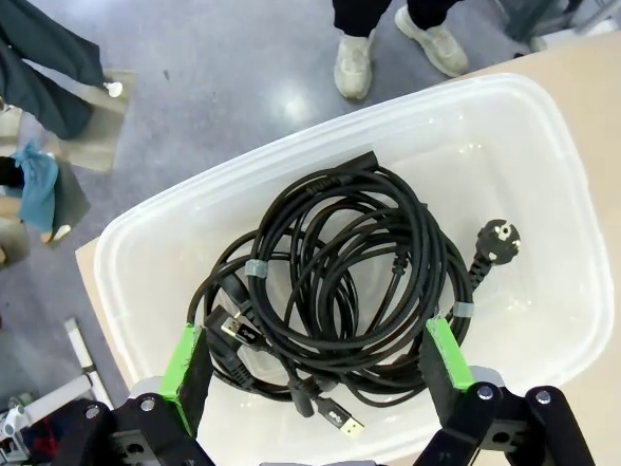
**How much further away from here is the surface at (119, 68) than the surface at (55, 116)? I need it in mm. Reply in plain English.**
181 millimetres behind.

